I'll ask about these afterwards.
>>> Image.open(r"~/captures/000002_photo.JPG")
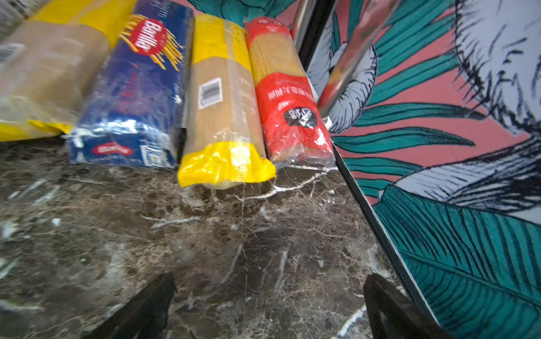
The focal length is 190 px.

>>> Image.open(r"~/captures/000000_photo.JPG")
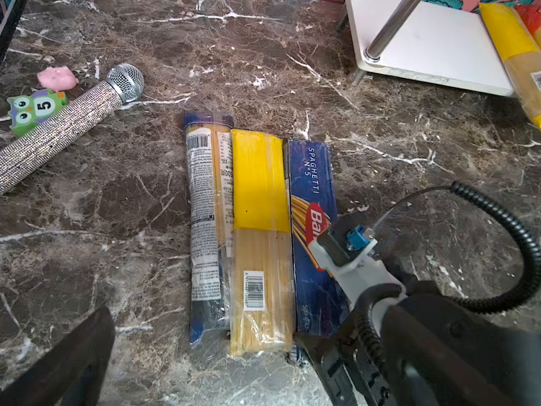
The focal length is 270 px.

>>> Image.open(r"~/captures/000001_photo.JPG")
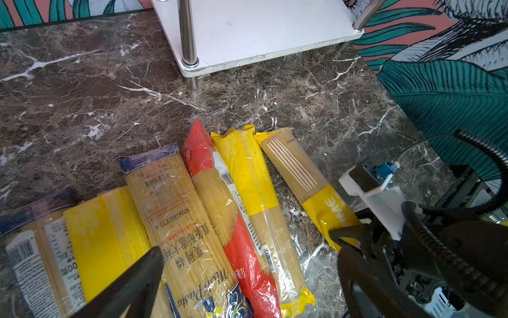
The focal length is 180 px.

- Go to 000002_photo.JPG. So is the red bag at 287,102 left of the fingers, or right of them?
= right
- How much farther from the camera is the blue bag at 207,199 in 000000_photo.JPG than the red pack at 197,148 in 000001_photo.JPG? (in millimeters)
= 75
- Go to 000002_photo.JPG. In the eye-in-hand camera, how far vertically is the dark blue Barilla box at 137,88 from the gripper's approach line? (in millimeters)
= 77 up
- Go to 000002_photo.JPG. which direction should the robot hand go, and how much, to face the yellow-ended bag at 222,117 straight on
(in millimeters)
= 38 to the left; 55 up
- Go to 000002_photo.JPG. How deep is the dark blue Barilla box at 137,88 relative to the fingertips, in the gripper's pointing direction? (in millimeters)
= 111
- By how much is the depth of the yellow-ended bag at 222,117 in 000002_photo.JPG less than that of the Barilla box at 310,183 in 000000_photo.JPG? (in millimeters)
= 215
